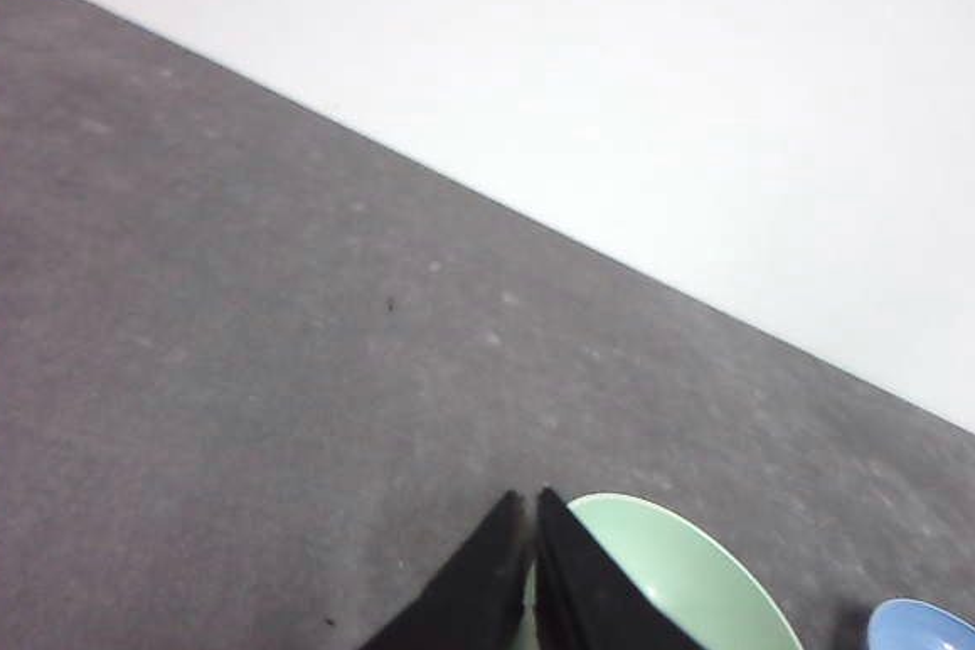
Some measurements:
- Based on the hand-eye camera, up or down to aim at the green bowl at pixel (704, 613)?
- Down
- With respect to the gripper, is the green bowl at pixel (704, 613) located on the left or on the right?
- Right
- how far is the green bowl at pixel (704, 613) in front of gripper along the direction its pointing
I need it in centimeters.
- 18.9 cm
